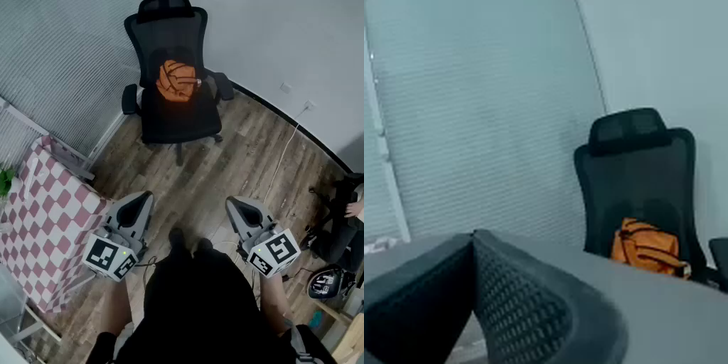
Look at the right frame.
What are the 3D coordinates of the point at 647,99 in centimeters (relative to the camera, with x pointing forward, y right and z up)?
(133.0, 53.2, 39.2)

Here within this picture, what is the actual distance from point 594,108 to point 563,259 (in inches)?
55.17

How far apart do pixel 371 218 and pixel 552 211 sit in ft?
2.736

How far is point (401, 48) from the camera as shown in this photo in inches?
35.78

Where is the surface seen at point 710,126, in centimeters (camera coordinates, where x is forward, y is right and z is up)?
(115.3, 75.0, 20.7)

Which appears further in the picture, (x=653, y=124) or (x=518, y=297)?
(x=653, y=124)

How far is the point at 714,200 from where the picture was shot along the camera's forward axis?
121.2cm

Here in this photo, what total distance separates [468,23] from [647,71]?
926 mm

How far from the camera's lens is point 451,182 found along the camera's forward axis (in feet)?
3.690

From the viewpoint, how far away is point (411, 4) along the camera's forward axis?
880 millimetres

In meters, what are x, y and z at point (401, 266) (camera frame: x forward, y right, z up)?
(0.078, -0.043, -0.028)

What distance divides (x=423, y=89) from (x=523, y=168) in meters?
0.590

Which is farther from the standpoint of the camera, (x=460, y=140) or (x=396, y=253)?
(x=460, y=140)

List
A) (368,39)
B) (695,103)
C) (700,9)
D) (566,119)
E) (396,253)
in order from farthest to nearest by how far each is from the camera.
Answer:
(566,119)
(695,103)
(700,9)
(368,39)
(396,253)

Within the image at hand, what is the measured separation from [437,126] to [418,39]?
397mm

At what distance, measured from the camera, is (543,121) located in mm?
1279

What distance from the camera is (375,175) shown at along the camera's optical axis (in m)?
0.964

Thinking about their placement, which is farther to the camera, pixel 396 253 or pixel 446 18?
pixel 446 18

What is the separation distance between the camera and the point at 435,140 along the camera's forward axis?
105.7cm

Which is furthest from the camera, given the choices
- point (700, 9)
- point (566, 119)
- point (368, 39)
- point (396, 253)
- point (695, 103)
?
point (566, 119)

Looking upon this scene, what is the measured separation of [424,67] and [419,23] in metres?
0.209

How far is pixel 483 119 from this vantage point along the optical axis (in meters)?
1.138

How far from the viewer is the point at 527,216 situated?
4.343 ft
